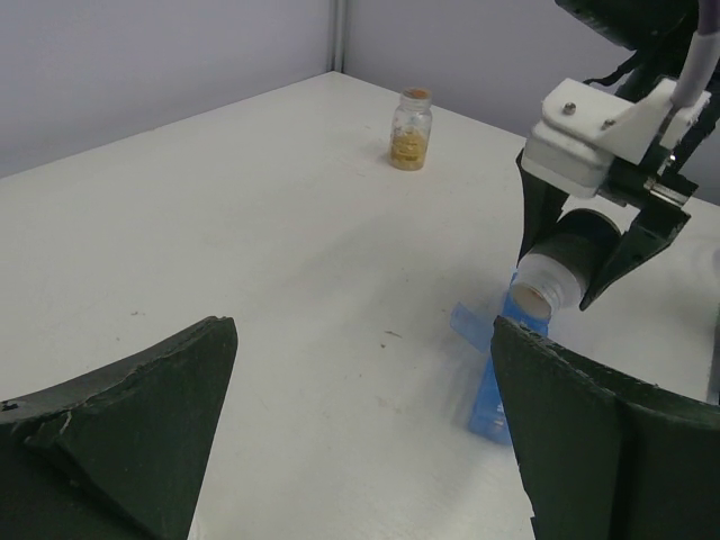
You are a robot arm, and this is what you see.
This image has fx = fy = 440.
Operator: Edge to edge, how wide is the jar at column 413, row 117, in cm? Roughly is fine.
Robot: 5 cm
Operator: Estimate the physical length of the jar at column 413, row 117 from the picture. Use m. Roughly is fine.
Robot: 0.10 m
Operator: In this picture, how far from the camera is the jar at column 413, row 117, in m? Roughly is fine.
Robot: 0.55 m
